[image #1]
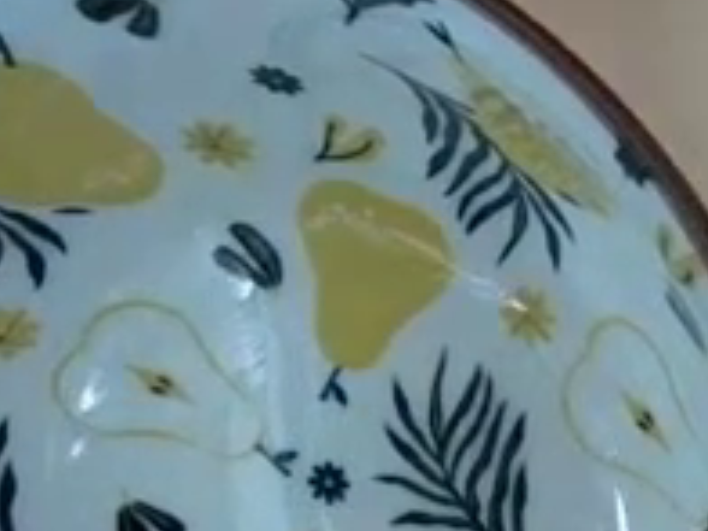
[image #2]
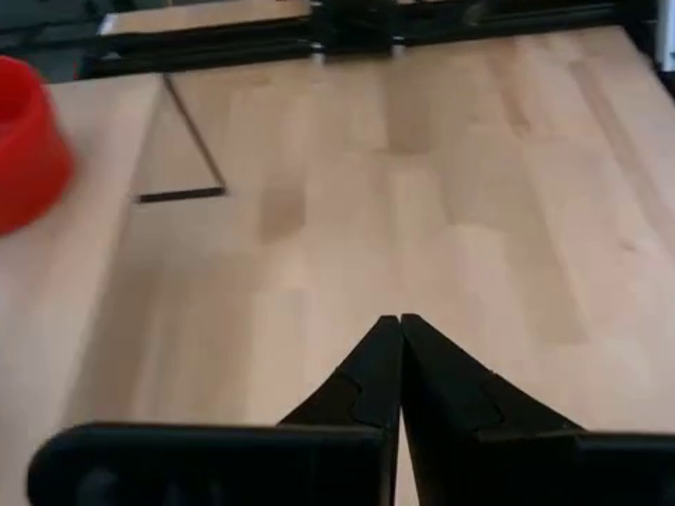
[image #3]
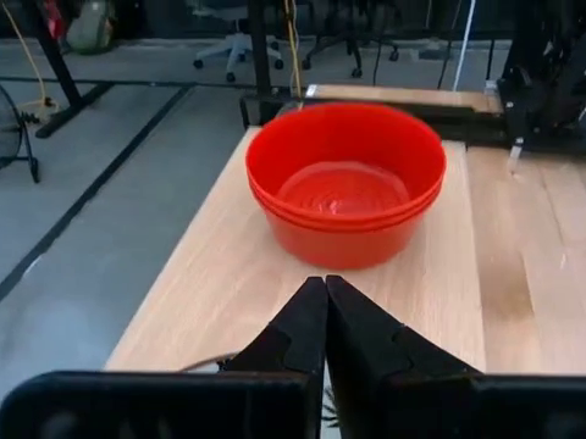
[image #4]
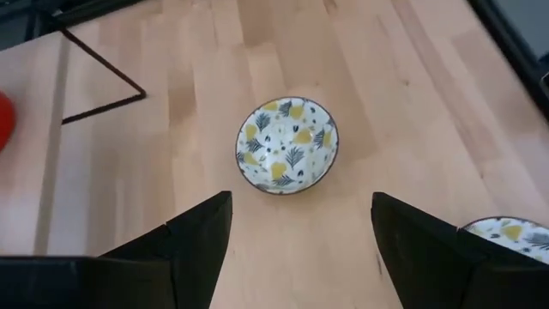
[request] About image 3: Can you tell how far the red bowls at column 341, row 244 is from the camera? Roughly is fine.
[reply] 22 cm
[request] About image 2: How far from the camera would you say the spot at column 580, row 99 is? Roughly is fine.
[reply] 54 cm
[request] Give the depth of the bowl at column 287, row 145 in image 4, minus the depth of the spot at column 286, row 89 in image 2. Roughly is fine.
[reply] -23 cm
